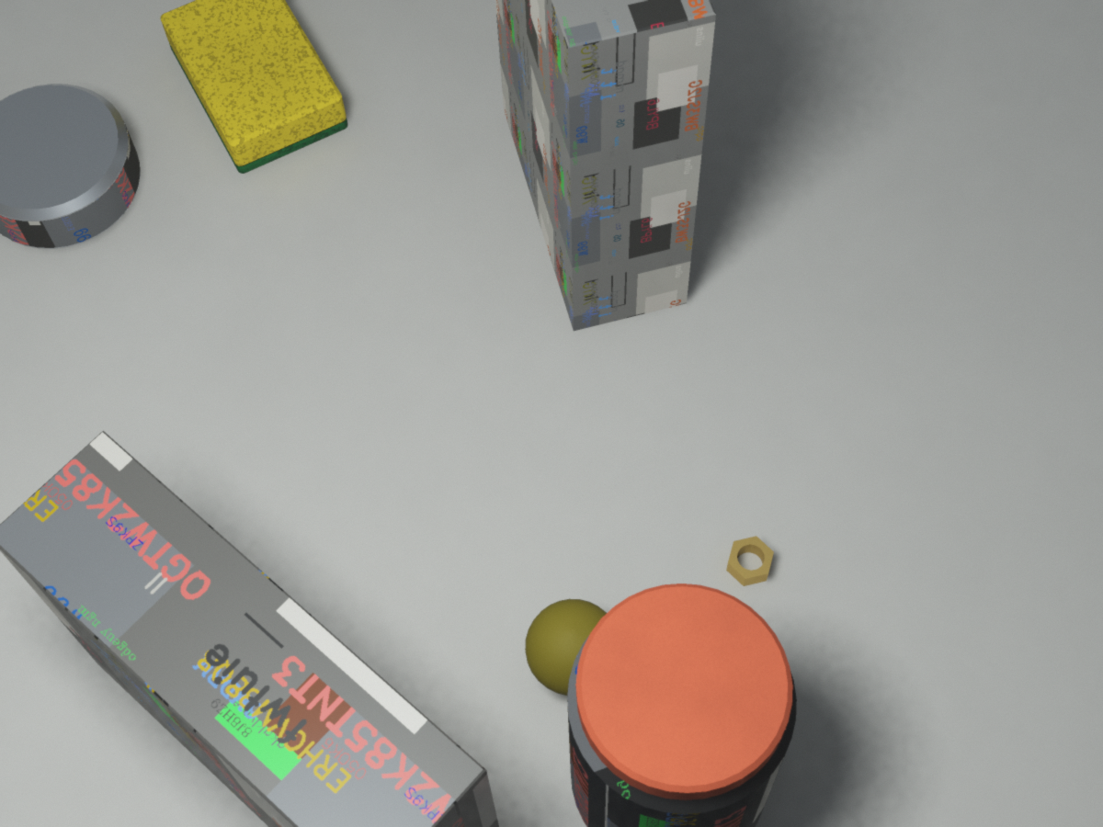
Estimate the camera's range to the nut at (x=749, y=548). Use inches.
31 inches.
What margin of depth does the box at (x=610, y=141) have over point (x=332, y=650) in inches?
4 inches.
Which of the sponge at (x=255, y=77) and the jar at (x=678, y=712) is at the greater distance from the camera?
The sponge.
Could you estimate how far point (x=258, y=39) is from the camera in inches?
35 inches.
Estimate the distance that separates the sponge at (x=255, y=77) and the box at (x=610, y=141). Use inches.
10 inches.
If I'm looking through this camera, how far away is point (x=214, y=102) in inches?
34 inches.
Compute the norm of the vector from the nut at (x=749, y=548) to point (x=214, y=102). Use inches.
14 inches.
